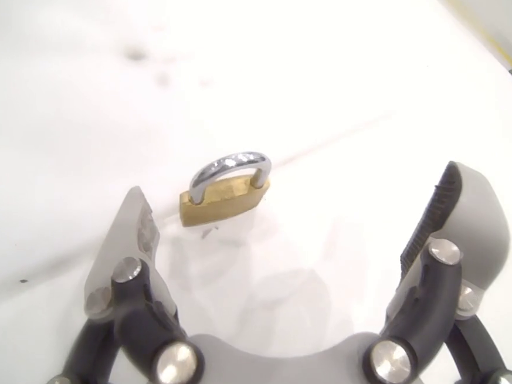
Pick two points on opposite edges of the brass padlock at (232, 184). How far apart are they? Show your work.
Actual size ≈ 4.5 cm
Edge pixels: (179, 203), (270, 172)
Size in pixels = √((270 − 179)² + (203 − 172)²) = 96 px
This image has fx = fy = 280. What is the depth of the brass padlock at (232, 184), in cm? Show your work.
Depth = focal length × actual size / size in pixels = 280 × 4.5 / 96 = 13.1 cm
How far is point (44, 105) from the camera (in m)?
0.161
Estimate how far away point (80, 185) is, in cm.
15.1
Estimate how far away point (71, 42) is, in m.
0.183
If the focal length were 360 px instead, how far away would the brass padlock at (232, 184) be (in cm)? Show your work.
Depth = focal length × actual size / size in pixels = 360 × 4.5 / 96 = 16.9 cm
